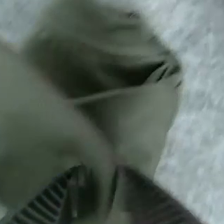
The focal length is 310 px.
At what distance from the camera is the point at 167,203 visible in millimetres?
105

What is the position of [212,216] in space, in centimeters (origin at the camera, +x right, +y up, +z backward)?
(6.7, -7.0, -20.9)

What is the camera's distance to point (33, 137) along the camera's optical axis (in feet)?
0.484

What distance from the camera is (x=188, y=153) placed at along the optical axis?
20.8cm

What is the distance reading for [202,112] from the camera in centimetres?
20.7

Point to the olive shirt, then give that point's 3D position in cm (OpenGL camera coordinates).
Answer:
[59,106], at (-2.4, 0.3, -14.2)

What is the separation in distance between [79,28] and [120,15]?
2.9cm

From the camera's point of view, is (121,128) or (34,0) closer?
(121,128)

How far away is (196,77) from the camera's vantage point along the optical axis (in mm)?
206

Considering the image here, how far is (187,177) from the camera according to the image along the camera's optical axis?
209 millimetres

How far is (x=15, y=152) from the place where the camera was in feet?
0.499

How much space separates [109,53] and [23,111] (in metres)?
0.062

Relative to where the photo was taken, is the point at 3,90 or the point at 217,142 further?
the point at 217,142

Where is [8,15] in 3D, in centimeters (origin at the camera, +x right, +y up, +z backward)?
(-6.9, 6.3, -20.9)

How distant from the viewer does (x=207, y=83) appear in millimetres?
206

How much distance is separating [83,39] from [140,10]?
0.158ft

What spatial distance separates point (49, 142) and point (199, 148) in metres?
0.107

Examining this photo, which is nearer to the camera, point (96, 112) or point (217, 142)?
point (96, 112)
